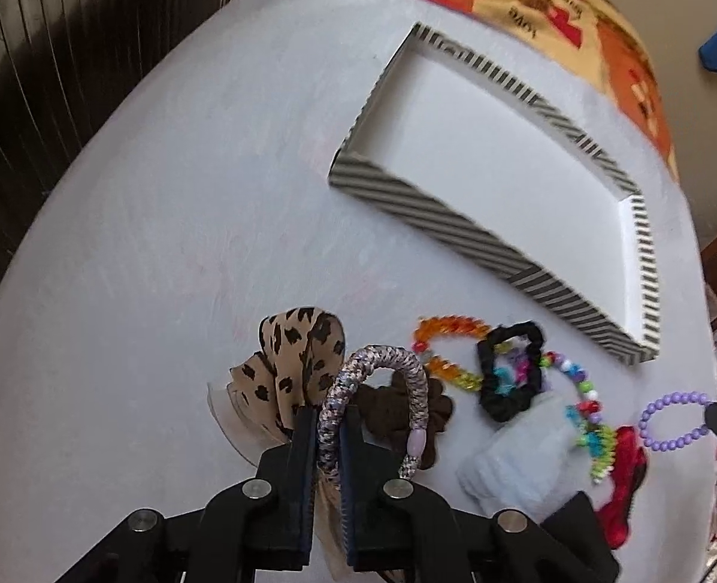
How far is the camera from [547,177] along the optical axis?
0.34 m

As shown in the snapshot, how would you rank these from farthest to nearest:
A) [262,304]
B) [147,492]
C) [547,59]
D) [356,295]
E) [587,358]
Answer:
[547,59]
[587,358]
[356,295]
[262,304]
[147,492]

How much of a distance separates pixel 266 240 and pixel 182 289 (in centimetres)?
5.4

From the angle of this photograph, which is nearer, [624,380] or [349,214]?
[349,214]

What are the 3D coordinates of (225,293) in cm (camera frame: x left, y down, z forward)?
(6.9, 0.1, 18.2)

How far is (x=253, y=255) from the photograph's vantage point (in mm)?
196

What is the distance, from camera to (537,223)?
0.973 feet

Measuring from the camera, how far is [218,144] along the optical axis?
0.710 feet

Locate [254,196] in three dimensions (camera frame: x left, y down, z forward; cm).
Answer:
(6.1, -5.8, 21.0)

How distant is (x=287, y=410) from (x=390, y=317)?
88mm

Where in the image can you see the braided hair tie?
(377, 393)

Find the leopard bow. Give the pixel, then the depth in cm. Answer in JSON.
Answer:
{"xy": [293, 375], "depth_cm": 14.2}

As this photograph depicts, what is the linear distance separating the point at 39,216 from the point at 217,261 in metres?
0.12

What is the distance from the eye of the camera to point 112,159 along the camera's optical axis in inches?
7.32

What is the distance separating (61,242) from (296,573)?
0.713 feet

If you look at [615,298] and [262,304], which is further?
[615,298]

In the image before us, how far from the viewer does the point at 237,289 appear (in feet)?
0.61

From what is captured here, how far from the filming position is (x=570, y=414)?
22.4 centimetres

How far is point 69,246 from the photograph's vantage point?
15.8 centimetres
